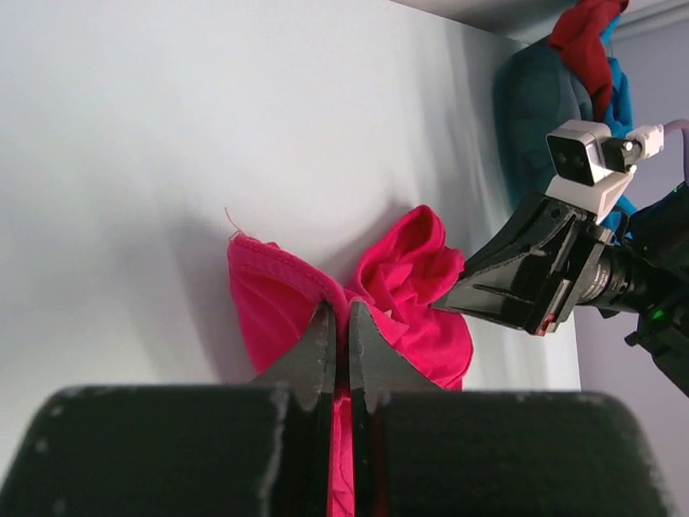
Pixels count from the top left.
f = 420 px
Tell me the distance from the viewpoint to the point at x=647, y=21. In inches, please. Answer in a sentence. From the viewpoint of this photo, the point at x=647, y=21 is 24.2 inches away.
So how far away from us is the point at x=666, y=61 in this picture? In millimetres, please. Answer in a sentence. The camera sees the point at x=666, y=61 at a depth of 616 millimetres.
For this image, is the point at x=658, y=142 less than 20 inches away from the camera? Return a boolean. true
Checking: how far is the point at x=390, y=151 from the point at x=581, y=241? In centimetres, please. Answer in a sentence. The distance from the point at x=390, y=151 to the point at x=581, y=241 is 15.8 centimetres.
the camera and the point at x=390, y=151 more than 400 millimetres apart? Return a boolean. false
